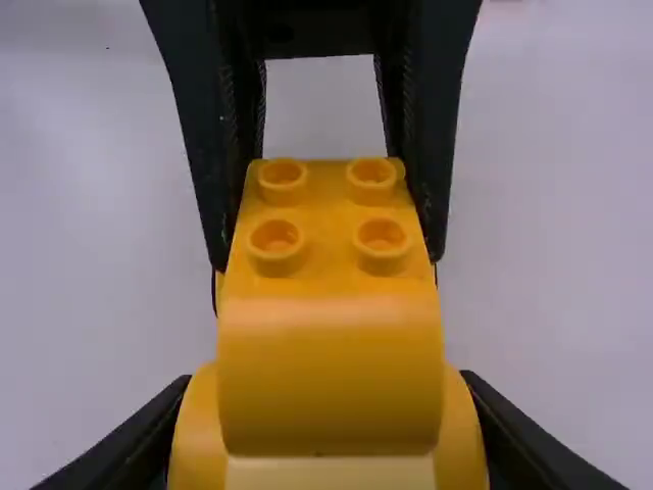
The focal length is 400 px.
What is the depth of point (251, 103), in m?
0.113
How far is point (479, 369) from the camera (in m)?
0.118
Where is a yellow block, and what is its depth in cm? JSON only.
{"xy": [332, 361], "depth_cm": 5.9}
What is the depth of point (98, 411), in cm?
10.5
